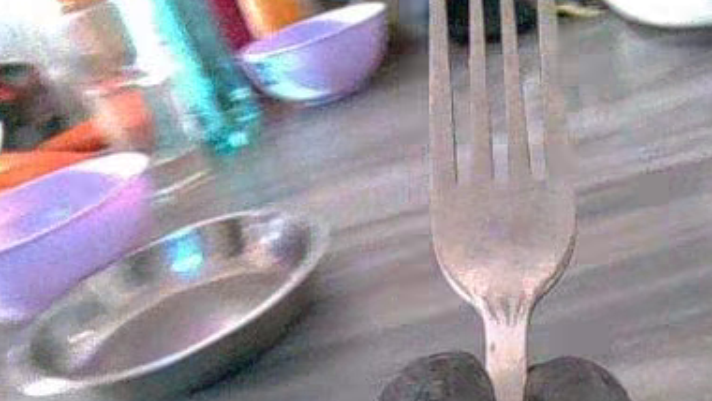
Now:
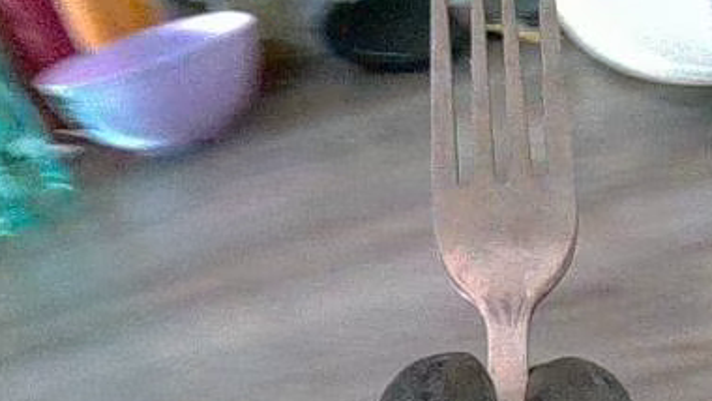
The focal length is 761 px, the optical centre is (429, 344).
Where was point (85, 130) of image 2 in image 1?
[267, 87]
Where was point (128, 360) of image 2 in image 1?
[335, 197]
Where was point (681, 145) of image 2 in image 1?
[675, 64]
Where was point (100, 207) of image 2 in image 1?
[284, 136]
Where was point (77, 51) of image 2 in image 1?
[253, 36]
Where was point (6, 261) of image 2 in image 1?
[229, 169]
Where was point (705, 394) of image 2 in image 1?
[663, 164]
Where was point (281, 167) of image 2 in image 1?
[409, 103]
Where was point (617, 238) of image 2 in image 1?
[628, 112]
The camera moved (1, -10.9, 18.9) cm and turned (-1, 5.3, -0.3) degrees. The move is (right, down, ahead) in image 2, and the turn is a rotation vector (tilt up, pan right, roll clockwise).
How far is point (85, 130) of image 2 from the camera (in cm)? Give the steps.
In image 1: (267, 87)
Lens distortion: small
With the camera's turn undone = (267, 87) rotated by (1, -5.3, 0.3) degrees = (192, 65)
Shift in x = 192 - 85 = 107 px
Pixels from centre = 192 - 429 = -237 px
Depth = (focal length * move right - pixels from centre * move ahead) / shift = (761 * 1 - (-237) * 18.9) / 107 = (761 - (-4479.3)) / 107 = 5240.3 / 107 = 49.0 cm
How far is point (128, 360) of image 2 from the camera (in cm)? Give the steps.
In image 1: (335, 197)
Lens distortion: small
With the camera's turn undone = (335, 197) rotated by (1, -5.3, 0.3) degrees = (263, 180)
Shift in y = 180 - 360 = -180 px
Pixels from centre = 180 - 344 = -164 px
Depth = (focal length * move down - pixels from centre * move ahead) / shift = (761 * (-10.9) - (-164) * 18.9) / (-180) = (-8294.9 - (-3099.6)) / (-180) = -5195.3 / (-180) = 28.9 cm
